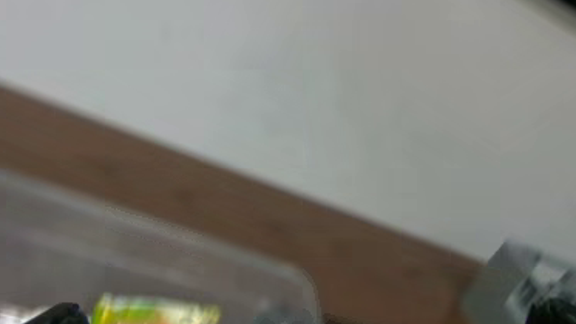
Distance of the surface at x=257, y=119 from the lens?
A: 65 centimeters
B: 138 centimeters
A
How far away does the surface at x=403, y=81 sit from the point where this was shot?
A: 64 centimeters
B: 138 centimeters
A
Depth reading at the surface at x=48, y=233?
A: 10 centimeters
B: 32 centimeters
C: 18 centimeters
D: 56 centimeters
B
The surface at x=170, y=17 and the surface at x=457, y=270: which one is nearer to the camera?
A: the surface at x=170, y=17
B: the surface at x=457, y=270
A
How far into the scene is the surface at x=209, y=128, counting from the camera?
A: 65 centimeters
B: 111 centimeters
A
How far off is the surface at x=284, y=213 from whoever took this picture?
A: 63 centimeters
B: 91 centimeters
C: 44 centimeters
A
